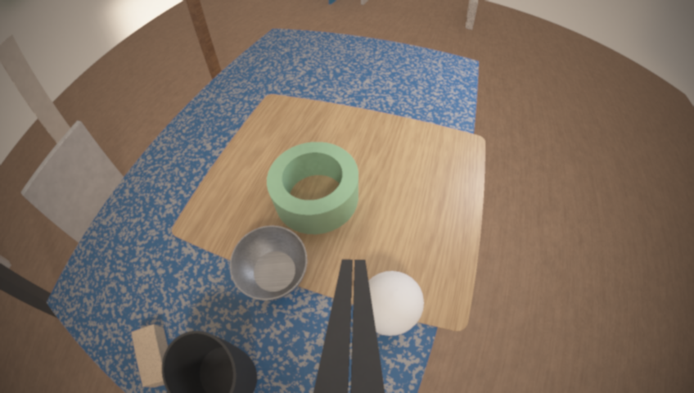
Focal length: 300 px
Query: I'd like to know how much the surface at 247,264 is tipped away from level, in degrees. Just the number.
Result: 51
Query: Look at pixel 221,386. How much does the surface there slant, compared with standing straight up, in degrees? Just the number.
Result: 90
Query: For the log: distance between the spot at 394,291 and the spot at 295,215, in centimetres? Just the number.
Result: 14
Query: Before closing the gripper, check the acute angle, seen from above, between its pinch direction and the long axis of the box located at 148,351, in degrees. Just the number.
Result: 62
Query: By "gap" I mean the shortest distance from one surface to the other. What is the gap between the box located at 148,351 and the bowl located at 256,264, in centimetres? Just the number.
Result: 12
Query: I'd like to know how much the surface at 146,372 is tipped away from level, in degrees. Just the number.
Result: 0
